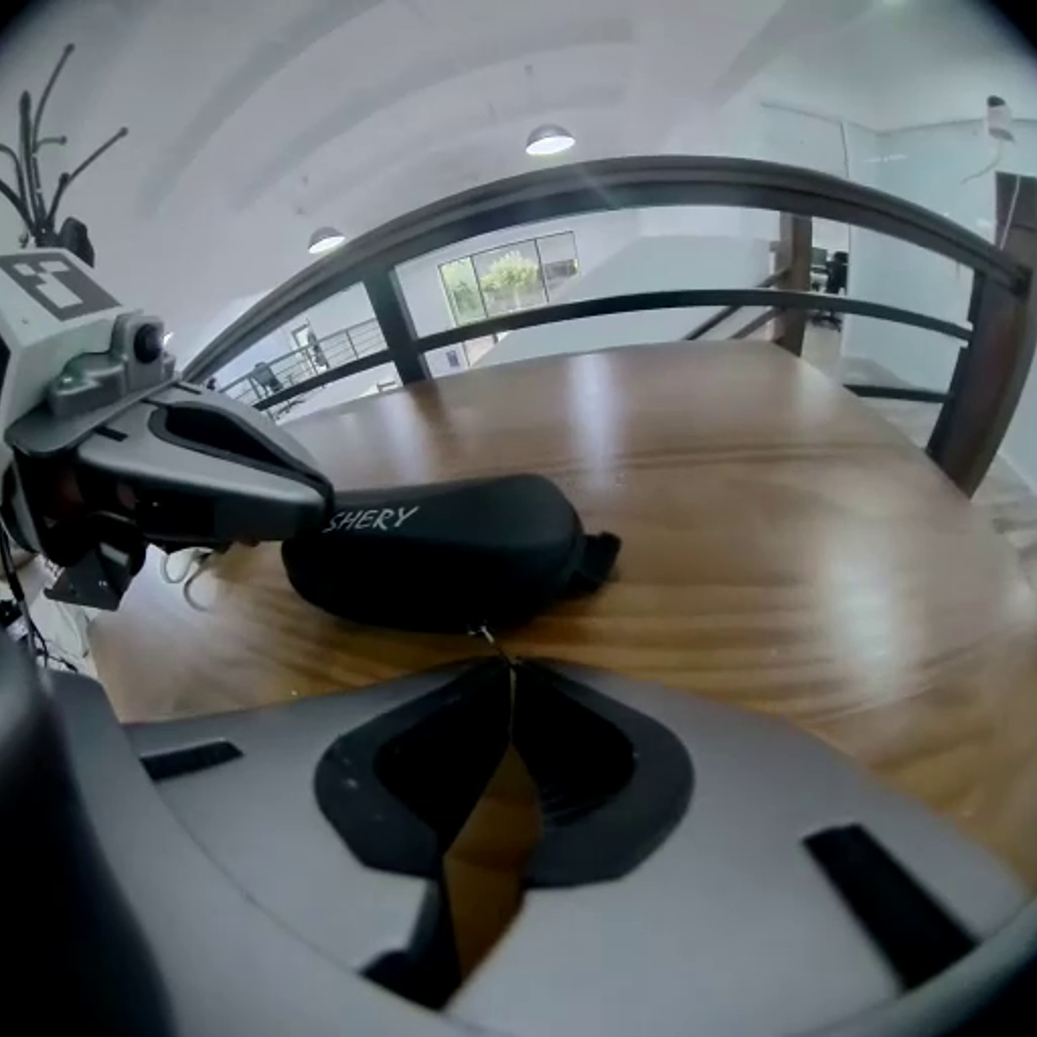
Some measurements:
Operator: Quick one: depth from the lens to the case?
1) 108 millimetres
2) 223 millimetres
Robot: 1)
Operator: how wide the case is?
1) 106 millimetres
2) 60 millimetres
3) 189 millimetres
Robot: 2)
